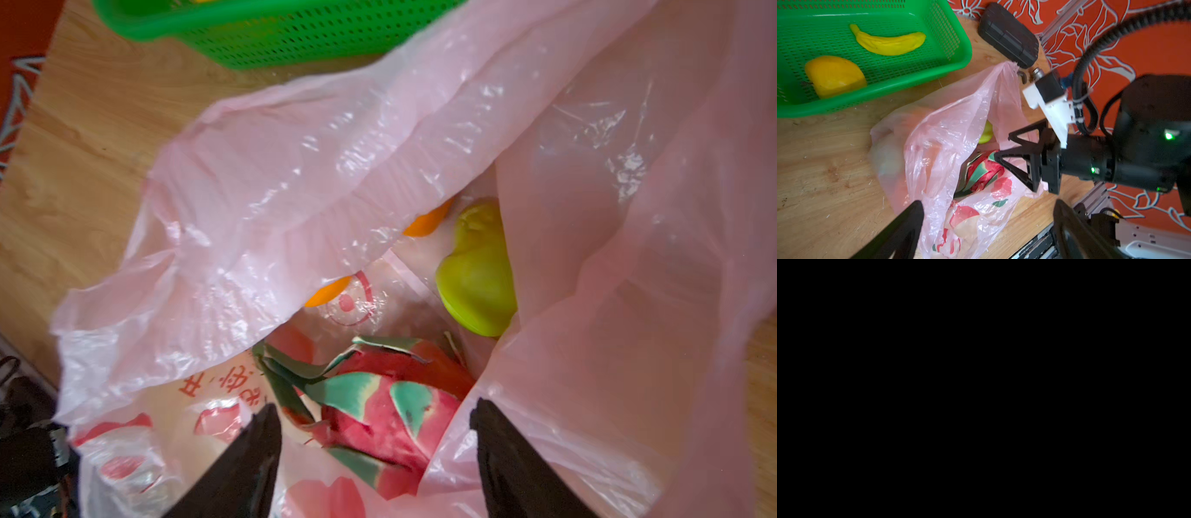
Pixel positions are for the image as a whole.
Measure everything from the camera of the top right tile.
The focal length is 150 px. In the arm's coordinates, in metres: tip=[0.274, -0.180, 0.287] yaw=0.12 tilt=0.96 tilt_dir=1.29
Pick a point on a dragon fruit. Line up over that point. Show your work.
Dragon fruit: pixel (983, 170)
Where the gripper would land: (941, 198)
Offset right in the image ~ 0.101 m
Offset up in the image ~ 0.044 m
Image right, in the arm's axes = (cos(yaw), sin(yaw)) = (cos(0.12), sin(0.12)) = (0.993, 0.120)
Image up, in the arm's axes = (-sin(yaw), cos(yaw)) = (-0.120, 0.993)
Move = offset right * image right + offset up * image up = 0.101 * (0.993, 0.120) + 0.044 * (-0.120, 0.993) = (0.095, 0.056) m
Goal = tip + move = (0.274, -0.180) + (0.095, 0.056) = (0.369, -0.124) m
Distance to move = sqrt(0.095**2 + 0.056**2) = 0.110 m
Lined up already (within 0.02 m)? 0.110 >= 0.02, so no
